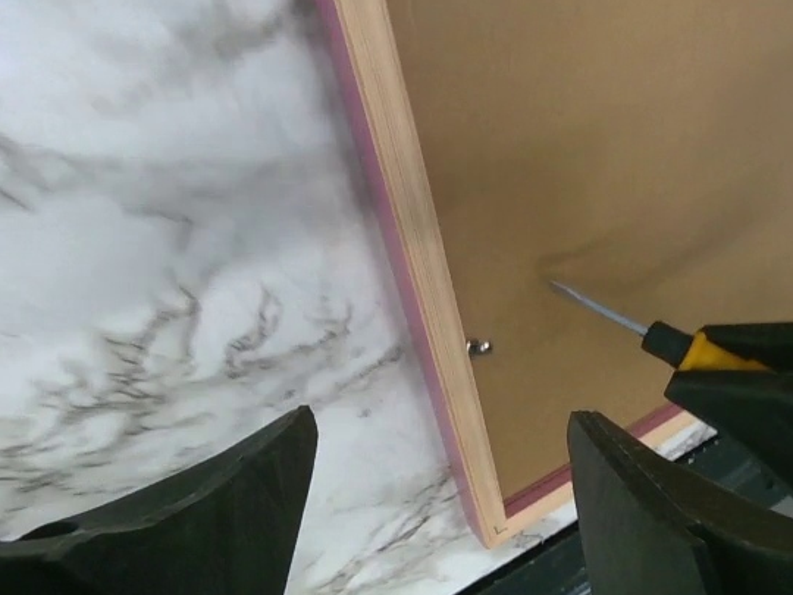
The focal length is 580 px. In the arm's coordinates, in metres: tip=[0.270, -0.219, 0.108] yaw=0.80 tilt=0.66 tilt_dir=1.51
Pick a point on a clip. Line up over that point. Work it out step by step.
Clip: at (478, 348)
Spot straight below the gripper: (333, 309)
Error right in the image ~ 0.058 m
Error up in the image ~ -0.027 m
Image right, in the arm's axes = (cos(yaw), sin(yaw)) = (cos(0.80), sin(0.80)) = (0.697, 0.717)
Image up, in the arm's axes = (-sin(yaw), cos(yaw)) = (-0.717, 0.697)
Move = error right * image right + error up * image up = 0.058 * (0.697, 0.717) + (-0.027) * (-0.717, 0.697) = (0.060, 0.023) m
Target = tip + move = (0.270, -0.219) + (0.060, 0.023) = (0.330, -0.196) m
Distance to move = sqrt(0.060**2 + 0.023**2) = 0.064 m
Lined up to begin with (within 0.02 m)? 0.064 >= 0.02, so no
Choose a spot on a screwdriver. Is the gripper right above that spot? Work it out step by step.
Screwdriver: at (665, 343)
Spot straight below the gripper: (333, 309)
Error right in the image ~ 0.106 m
Error up in the image ~ -0.011 m
Image right, in the arm's axes = (cos(yaw), sin(yaw)) = (cos(0.80), sin(0.80)) = (0.697, 0.717)
Image up, in the arm's axes = (-sin(yaw), cos(yaw)) = (-0.717, 0.697)
Move = error right * image right + error up * image up = 0.106 * (0.697, 0.717) + (-0.011) * (-0.717, 0.697) = (0.082, 0.068) m
Target = tip + move = (0.270, -0.219) + (0.082, 0.068) = (0.352, -0.151) m
Distance to move = sqrt(0.082**2 + 0.068**2) = 0.107 m
Lined up (within 0.02 m)? 0.107 >= 0.02, so no
